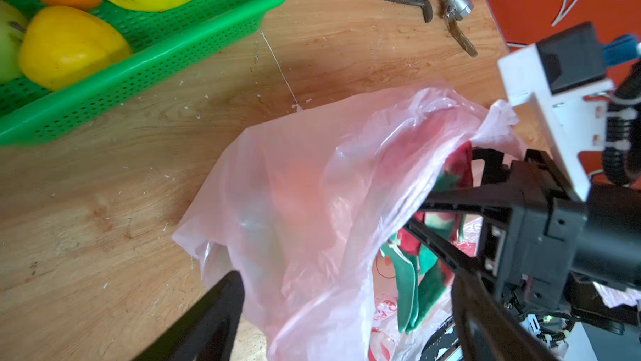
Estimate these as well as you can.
Robot, how far are your fingertips from the yellow fruit seen at (70, 44)? Reply in plain English.
The yellow fruit seen at (70, 44) is located 29.9 centimetres from the end effector's fingertips.
